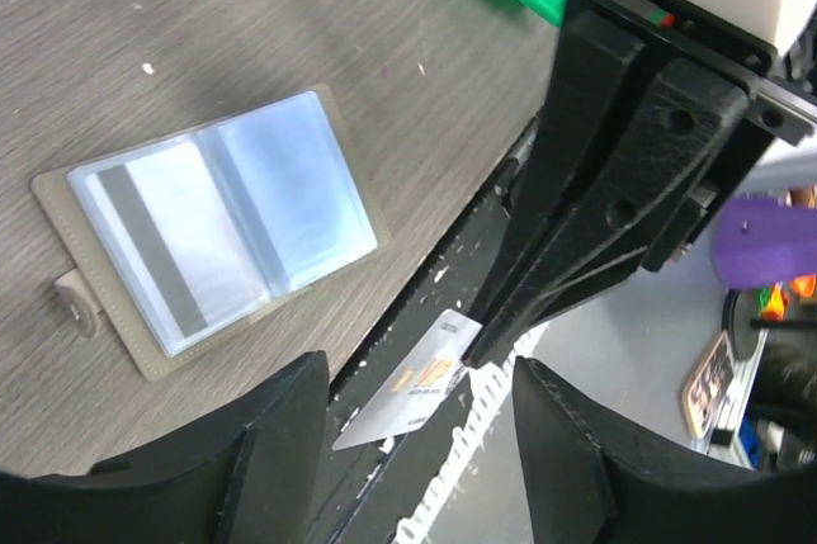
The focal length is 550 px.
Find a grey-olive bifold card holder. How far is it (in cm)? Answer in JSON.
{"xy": [208, 220], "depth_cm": 27.4}
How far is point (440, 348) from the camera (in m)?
0.191
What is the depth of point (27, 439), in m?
0.232
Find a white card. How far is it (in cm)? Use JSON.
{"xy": [414, 391], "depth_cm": 18.9}
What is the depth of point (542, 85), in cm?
48.4
